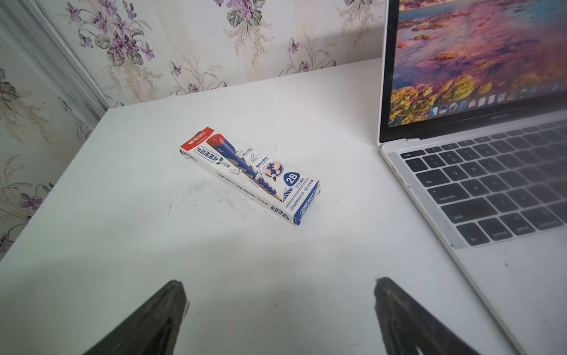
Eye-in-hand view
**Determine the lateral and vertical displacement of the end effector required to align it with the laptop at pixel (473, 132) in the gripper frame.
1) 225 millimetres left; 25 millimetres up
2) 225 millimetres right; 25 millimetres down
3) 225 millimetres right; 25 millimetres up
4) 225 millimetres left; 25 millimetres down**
3)

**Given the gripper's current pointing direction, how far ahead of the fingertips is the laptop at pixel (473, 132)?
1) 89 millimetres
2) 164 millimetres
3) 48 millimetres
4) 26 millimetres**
2)

